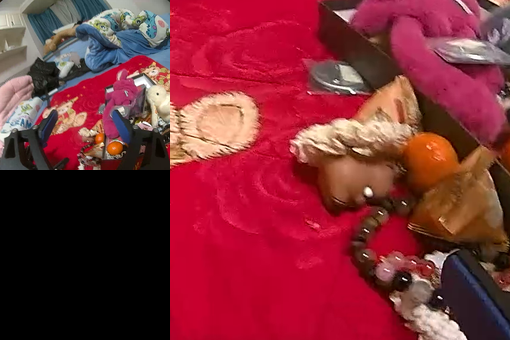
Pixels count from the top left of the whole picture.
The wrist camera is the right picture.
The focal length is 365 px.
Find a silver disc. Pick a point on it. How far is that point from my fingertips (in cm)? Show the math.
Where the fingertips would meet: at (286, 239), depth ≈ 13.1 cm
Silver disc: at (334, 78), depth ≈ 31.2 cm
Forward = object depth - fingertip depth = 31.2 - 13.1 = 18.1 cm
Right of the fingertips ≈ 4.1 cm
Down from the fingertips ≈ -9.2 cm
Distance = √(forward² + right² + down²) = √(18.1² + 4.1² + (-9.2)²) = 20.7 cm
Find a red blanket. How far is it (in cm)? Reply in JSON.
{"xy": [227, 212], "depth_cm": 20.2}
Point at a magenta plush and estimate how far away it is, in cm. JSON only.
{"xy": [436, 45], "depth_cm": 23.6}
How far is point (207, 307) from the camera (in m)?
0.15
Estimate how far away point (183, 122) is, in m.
0.27
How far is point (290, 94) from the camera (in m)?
0.30
